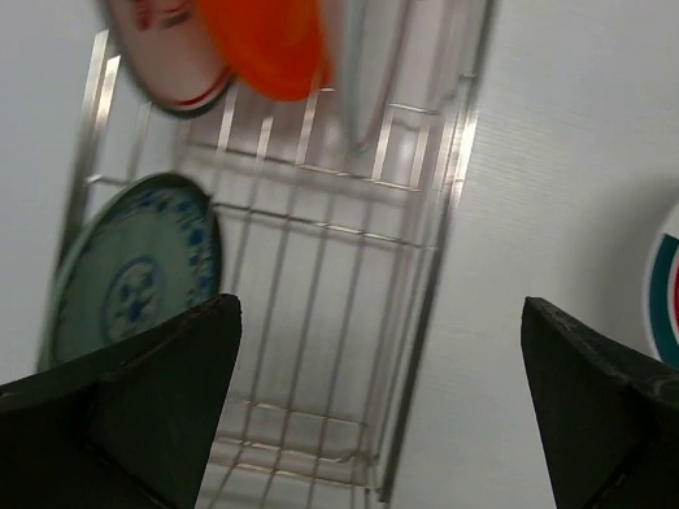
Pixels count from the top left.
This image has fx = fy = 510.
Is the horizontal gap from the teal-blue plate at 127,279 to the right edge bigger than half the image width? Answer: yes
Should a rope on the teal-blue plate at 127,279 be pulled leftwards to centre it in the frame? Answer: no
